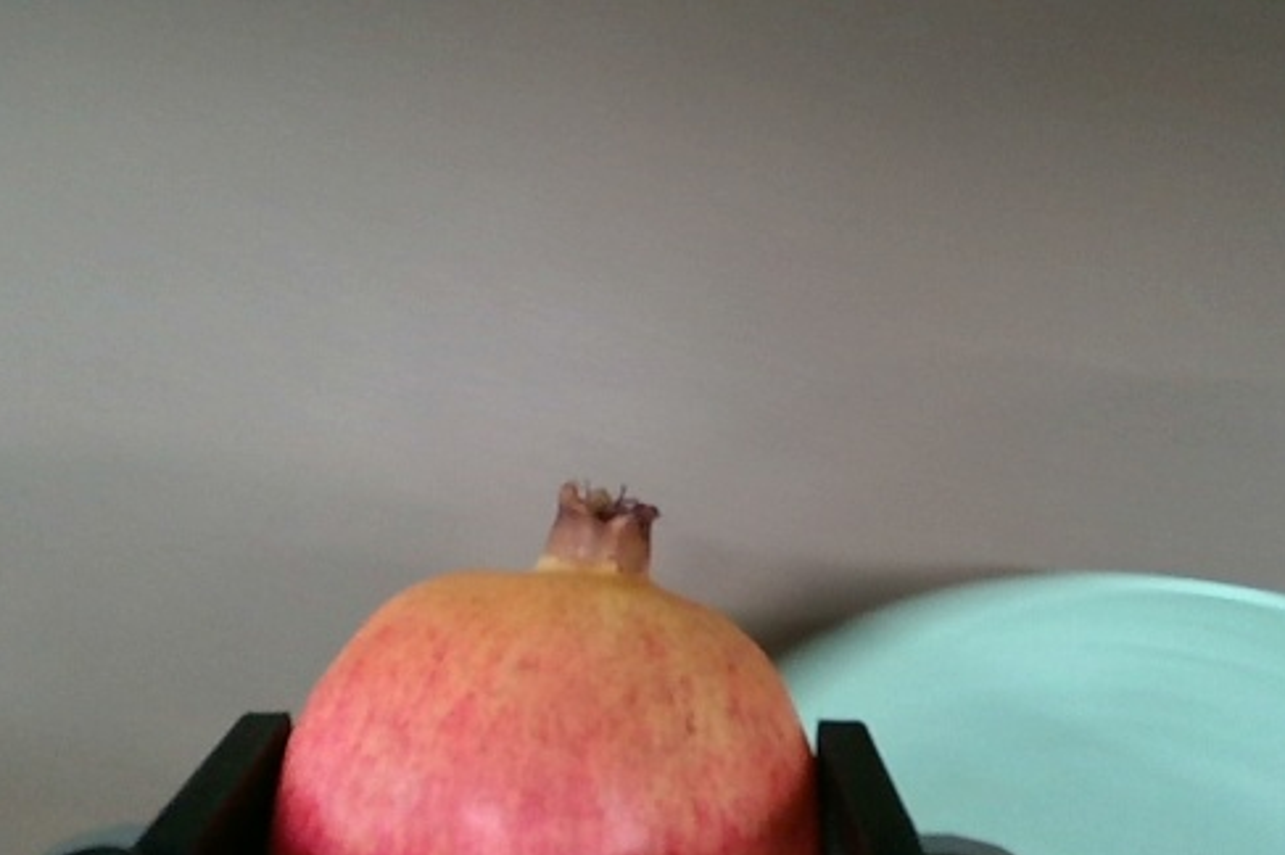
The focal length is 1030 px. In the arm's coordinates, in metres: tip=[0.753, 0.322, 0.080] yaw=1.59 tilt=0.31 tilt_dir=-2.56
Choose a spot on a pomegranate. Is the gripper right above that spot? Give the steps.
Pomegranate: at (544, 787)
Where the gripper would land: (562, 753)
Error right in the picture ≈ 0.010 m
Error up in the picture ≈ 0.008 m (measured in the arm's xy plane; from this camera angle, the point appears below the landing spot)
Picture right, in the arm's axes = (cos(yaw), sin(yaw)) = (cos(1.59), sin(1.59)) = (-0.019, 1.000)
Picture up, in the arm's axes = (-sin(yaw), cos(yaw)) = (-1.000, -0.019)
Move = error right × picture right + error up × picture up = 0.010 × (-0.019, 1.000) + 0.008 × (-1.000, -0.019) = (-0.008, 0.010) m
Target = tip + move = (0.753, 0.322) + (-0.008, 0.010) = (0.745, 0.332) m
Distance to move = √((-0.008)² + 0.010²) = 0.013 m
Lined up (within 0.02 m)? 0.013 < 0.02, so yes
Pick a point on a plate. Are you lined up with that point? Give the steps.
Plate: at (1151, 748)
Where the gripper would land: (562, 753)
Error right in the picture ≈ 0.113 m
Error up in the picture ≈ -0.013 m
Picture right, in the arm's axes = (cos(yaw), sin(yaw)) = (cos(1.59), sin(1.59)) = (-0.019, 1.000)
Picture up, in the arm's axes = (-sin(yaw), cos(yaw)) = (-1.000, -0.019)
Move = error right × picture right + error up × picture up = 0.113 × (-0.019, 1.000) + (-0.013) × (-1.000, -0.019) = (0.011, 0.113) m
Target = tip + move = (0.753, 0.322) + (0.011, 0.113) = (0.764, 0.435) m
Distance to move = √(0.011² + 0.113²) = 0.114 m
Lined up (within 0.02 m)? 0.114 ≥ 0.02, so no
